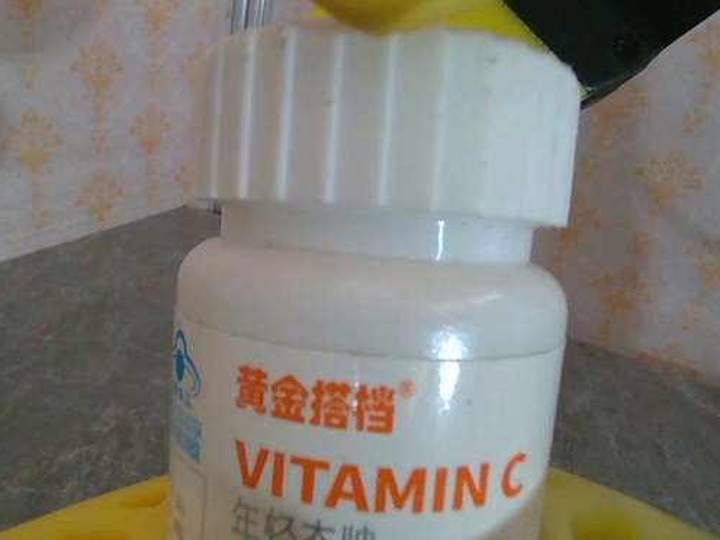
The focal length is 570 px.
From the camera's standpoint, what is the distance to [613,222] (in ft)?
1.93

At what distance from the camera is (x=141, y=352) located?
39.9cm

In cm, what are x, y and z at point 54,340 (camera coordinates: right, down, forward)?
(-21.5, 5.0, 39.1)

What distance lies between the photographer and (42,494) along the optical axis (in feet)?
0.90

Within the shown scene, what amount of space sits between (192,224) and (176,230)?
27 mm

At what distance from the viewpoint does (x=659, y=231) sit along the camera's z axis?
1.881 ft

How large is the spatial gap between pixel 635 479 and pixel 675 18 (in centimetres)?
34.7

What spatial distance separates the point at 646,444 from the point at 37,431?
1.338ft

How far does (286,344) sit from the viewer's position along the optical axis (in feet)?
0.15

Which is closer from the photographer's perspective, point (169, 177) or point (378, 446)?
point (378, 446)

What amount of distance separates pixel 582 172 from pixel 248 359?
596mm

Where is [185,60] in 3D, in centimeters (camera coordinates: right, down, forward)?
(-19.0, -22.8, 61.5)

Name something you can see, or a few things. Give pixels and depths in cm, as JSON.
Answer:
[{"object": "bottle", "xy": [367, 408], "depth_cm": 4.7}]

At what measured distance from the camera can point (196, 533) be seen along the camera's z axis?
53mm

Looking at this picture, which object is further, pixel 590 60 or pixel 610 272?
pixel 610 272

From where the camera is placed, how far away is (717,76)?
0.51m

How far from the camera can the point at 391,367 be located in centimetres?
4.7

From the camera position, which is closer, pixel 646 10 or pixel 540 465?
pixel 540 465
